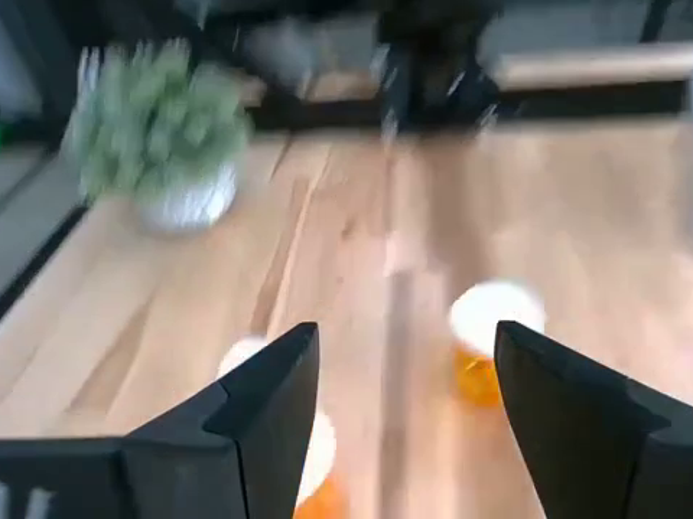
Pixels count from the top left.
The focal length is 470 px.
In this image, the depth of the spot at pixel (481, 271) is roughly fourteen inches.
The spot at pixel (472, 62) lies at a distance from the spot at pixel (480, 394) of about fifteen inches.
The depth of the spot at pixel (471, 191) is seventeen inches.
Seen from the camera, the spot at pixel (480, 394) lies at a depth of eleven inches.
Between the spot at pixel (472, 62) and the spot at pixel (441, 457), the one that comes first in depth is the spot at pixel (441, 457).
Measured from the camera, the spot at pixel (687, 229) is fourteen inches away.
The spot at pixel (661, 340) sits twelve inches from the camera.
